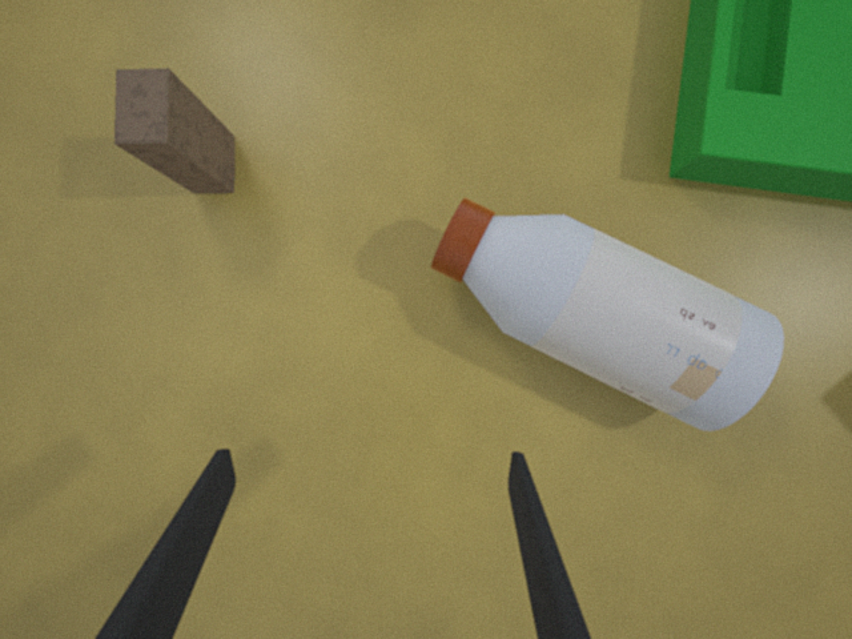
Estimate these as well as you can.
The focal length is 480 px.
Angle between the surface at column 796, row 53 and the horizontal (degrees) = 0 degrees
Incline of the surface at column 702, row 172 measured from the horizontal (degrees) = 90 degrees
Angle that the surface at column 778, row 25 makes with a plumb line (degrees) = 0 degrees
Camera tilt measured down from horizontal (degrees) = 86 degrees
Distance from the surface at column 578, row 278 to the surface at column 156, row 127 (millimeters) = 150 mm
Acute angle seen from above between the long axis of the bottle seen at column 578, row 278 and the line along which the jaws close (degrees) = 26 degrees
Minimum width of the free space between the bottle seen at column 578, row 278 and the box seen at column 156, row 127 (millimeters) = 96 mm
